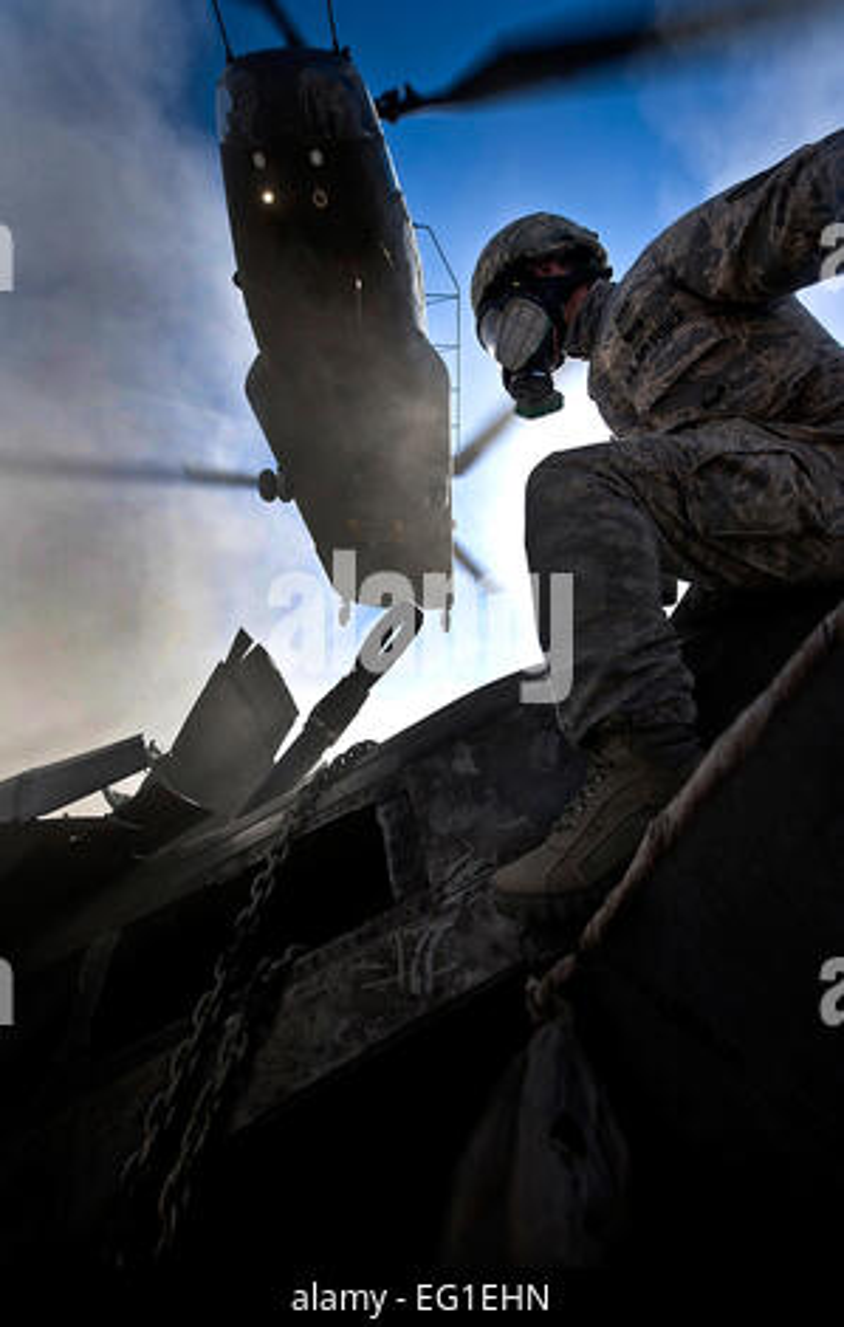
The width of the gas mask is 0.15 m.
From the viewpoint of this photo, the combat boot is 0.79 m away.
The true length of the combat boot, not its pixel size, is 0.26 m.
